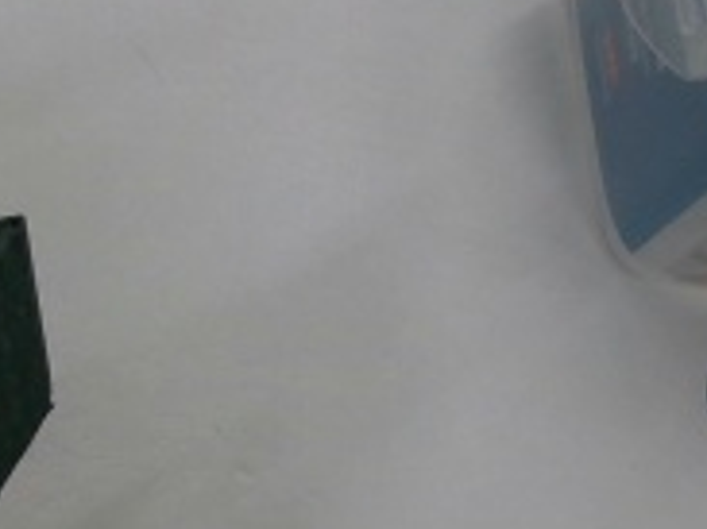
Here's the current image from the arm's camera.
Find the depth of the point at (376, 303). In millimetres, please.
approximately 184 millimetres
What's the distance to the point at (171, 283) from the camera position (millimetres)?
approximately 173 millimetres
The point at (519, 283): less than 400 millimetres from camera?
yes
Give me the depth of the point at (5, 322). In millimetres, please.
approximately 92 millimetres
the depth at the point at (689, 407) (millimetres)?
approximately 194 millimetres
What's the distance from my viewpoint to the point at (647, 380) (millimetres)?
approximately 194 millimetres
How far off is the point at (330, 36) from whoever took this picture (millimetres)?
approximately 218 millimetres
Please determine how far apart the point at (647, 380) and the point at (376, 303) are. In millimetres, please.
approximately 66 millimetres
